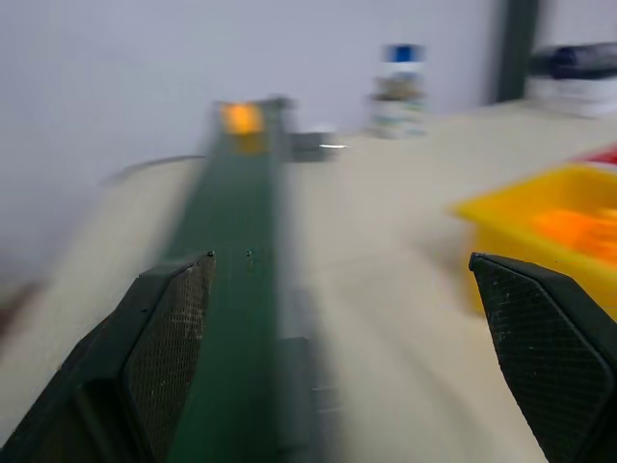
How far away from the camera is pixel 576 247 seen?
24.9cm

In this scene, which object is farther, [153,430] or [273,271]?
[273,271]

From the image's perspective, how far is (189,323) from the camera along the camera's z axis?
0.277 feet

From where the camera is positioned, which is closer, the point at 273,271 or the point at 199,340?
the point at 199,340

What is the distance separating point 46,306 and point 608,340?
0.408 m

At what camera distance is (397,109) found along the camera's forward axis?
0.623 meters

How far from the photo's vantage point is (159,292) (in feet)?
0.235

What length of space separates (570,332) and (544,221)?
0.247m

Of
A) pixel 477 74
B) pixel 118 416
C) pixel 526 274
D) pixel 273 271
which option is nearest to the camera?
pixel 118 416

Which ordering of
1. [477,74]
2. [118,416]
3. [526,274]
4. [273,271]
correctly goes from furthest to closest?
[477,74] → [273,271] → [526,274] → [118,416]

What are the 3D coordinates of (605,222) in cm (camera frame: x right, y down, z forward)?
(18.7, -0.7, 23.6)

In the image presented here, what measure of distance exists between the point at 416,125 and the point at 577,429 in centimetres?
64.0

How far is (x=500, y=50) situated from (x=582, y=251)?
0.720 metres

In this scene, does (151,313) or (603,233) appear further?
(603,233)

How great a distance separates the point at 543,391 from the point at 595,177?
25.5 centimetres

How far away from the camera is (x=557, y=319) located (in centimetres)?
6.8

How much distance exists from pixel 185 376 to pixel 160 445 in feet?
0.051

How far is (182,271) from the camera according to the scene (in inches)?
3.26

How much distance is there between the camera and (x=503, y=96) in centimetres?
82.0

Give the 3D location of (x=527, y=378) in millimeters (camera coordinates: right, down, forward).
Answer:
(45, 30, 77)

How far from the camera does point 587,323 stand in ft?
0.211

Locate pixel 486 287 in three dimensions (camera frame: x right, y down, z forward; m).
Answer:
(0.045, 0.014, 0.096)

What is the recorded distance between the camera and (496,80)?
82.2 cm
